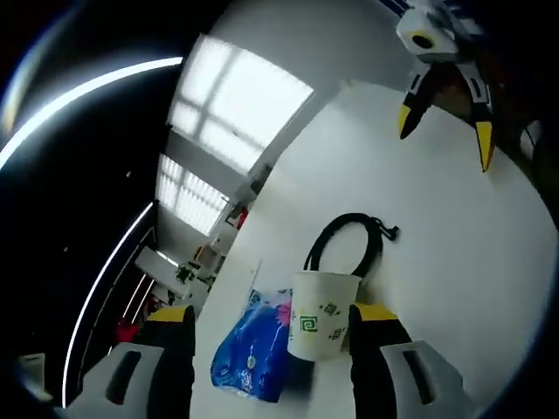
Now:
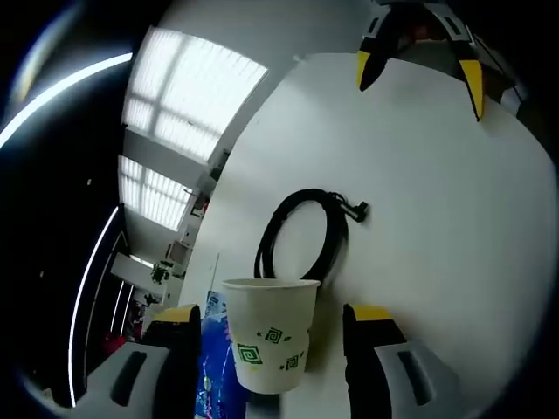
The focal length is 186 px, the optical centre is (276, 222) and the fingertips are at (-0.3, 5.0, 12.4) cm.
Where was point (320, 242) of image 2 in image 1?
[361, 254]
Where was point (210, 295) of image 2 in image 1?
[254, 293]
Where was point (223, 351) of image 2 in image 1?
[272, 331]
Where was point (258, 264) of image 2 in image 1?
[306, 267]
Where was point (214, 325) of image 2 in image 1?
[269, 311]
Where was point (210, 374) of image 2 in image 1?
[255, 353]
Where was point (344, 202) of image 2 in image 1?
[381, 225]
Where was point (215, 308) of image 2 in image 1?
[257, 304]
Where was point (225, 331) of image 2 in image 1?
[277, 316]
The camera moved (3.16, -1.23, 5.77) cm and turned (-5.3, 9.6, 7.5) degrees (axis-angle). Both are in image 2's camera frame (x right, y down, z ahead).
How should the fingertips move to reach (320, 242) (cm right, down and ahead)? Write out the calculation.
In image 1: (361, 254)
Lens distortion: too large to triangulate
Depth by eye ≈ 19.0 cm
Right of the camera ≈ 4.7 cm
Down from the camera ≈ 2.1 cm
Offset = (right, down, depth) - fingertips = (4.7, 2.1, 19.0) - (-0.3, 5.0, 12.4) = (5.0, -2.9, 6.6) cm
Between the fingers? no
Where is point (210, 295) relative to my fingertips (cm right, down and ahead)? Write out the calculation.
In image 1: (254, 293)
Lens distortion: too large to triangulate
Depth by eye ≈ 33.8 cm
Right of the camera ≈ -13.2 cm
Down from the camera ≈ 14.9 cm
Offset = (right, down, depth) - fingertips = (-13.2, 14.9, 33.8) - (-0.3, 5.0, 12.4) = (-12.9, 9.9, 21.4) cm
Between the fingers? no
